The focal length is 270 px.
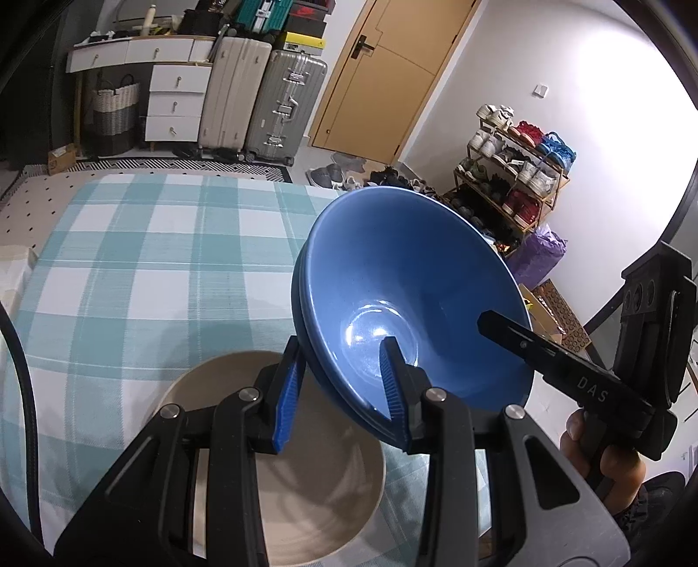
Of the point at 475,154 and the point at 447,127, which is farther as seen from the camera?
the point at 447,127

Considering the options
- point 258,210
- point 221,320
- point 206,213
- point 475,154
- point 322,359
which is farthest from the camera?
point 475,154

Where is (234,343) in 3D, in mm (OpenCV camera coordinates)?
(-115, 76, 265)

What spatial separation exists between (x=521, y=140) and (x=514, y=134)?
0.050 meters

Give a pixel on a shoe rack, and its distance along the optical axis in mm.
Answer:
(515,175), 1185 mm

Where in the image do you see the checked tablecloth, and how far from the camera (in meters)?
(153, 262), 0.286 meters

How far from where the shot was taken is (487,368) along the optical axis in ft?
0.519

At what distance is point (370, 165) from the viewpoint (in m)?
2.214

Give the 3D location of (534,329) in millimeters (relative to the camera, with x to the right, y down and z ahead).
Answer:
(795, 238, 884)

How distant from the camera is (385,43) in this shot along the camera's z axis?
1480 mm

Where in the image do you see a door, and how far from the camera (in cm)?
(384, 74), 170.5 cm

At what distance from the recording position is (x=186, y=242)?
1.091ft

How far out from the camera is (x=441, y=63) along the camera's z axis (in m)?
1.702

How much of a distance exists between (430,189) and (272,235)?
1812 mm

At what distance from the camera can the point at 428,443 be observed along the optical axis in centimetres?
6.1

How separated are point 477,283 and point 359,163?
7.064ft

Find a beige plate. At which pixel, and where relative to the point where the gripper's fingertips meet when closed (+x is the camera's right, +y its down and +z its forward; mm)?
[314,480], offset (-24, 151, 55)

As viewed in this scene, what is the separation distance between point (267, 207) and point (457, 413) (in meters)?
0.457

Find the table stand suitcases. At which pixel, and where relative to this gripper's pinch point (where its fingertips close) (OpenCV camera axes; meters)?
(262, 96), offset (-0.440, -1.007, 1.072)

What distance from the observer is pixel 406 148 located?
2.344 meters

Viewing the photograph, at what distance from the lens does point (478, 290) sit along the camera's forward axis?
0.192 metres

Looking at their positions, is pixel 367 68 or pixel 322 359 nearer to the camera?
pixel 322 359
